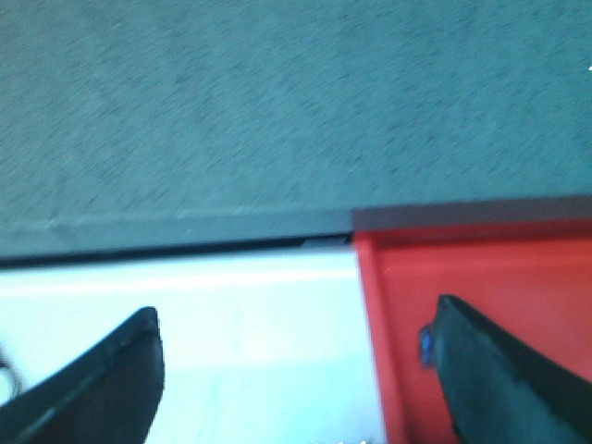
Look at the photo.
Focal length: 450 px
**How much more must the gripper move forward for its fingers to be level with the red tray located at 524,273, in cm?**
23.2 cm

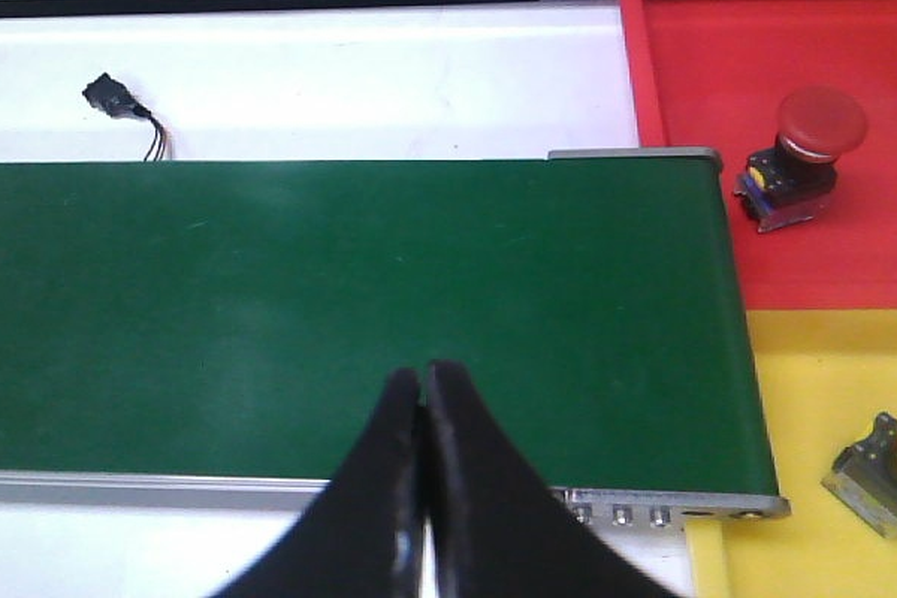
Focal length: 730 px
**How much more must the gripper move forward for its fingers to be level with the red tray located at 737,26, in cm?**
36.6 cm

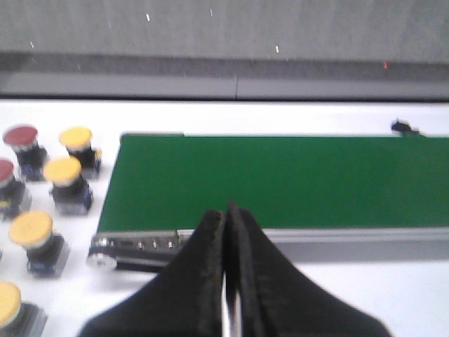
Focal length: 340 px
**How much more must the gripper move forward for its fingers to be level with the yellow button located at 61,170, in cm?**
25.6 cm

